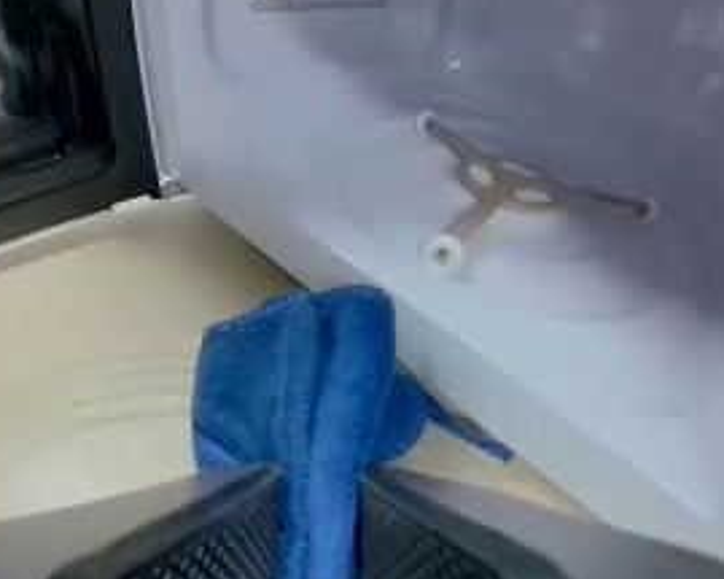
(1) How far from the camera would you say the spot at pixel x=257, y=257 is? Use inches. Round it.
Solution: 8
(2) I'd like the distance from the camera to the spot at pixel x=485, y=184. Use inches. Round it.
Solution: 9
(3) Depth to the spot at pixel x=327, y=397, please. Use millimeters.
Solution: 111
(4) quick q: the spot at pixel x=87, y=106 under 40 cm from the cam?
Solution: Yes
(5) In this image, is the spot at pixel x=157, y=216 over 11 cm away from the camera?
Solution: Yes
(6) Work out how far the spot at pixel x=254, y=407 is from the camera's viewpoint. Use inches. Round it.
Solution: 5
